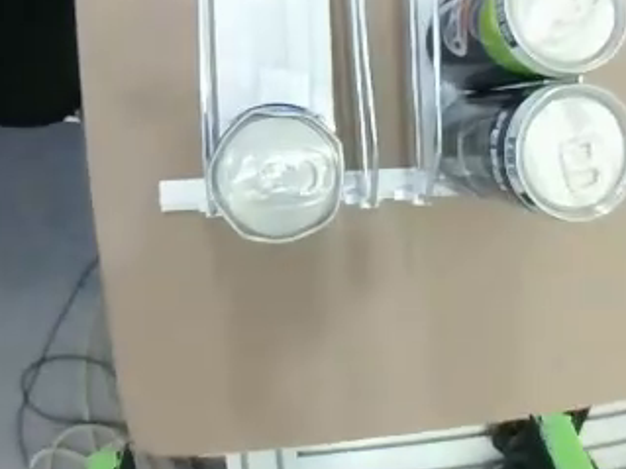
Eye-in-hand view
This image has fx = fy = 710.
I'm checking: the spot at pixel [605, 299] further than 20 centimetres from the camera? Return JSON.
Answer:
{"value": true}
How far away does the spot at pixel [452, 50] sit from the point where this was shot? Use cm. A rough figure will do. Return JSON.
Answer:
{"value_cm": 33}
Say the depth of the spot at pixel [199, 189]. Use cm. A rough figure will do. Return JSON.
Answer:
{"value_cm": 40}
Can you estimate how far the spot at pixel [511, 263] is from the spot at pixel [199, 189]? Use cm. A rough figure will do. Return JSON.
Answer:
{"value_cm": 19}
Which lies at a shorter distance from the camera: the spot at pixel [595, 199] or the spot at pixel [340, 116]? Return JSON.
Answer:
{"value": "spot at pixel [595, 199]"}
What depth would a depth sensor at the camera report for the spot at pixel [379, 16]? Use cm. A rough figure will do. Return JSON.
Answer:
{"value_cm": 39}
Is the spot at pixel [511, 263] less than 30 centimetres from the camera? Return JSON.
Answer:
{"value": false}
